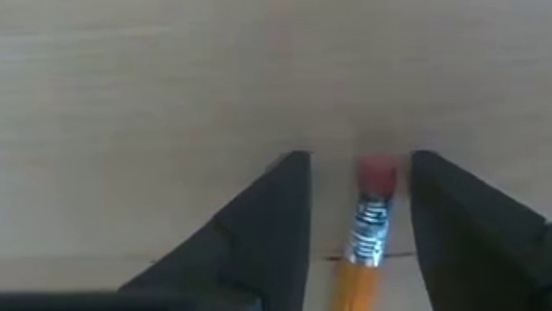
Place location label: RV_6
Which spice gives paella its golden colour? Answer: Saffron
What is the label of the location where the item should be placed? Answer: The item should be placed at the location labelled RV_6.
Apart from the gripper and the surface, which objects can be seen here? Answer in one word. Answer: Pencil
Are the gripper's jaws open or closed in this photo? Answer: The gripper's jaws are open.
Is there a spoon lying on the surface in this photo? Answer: No, there is no spoon in view.
fingertips—the pencil seen at (361, 267) distance (mm)? Answer: approx. 18 mm
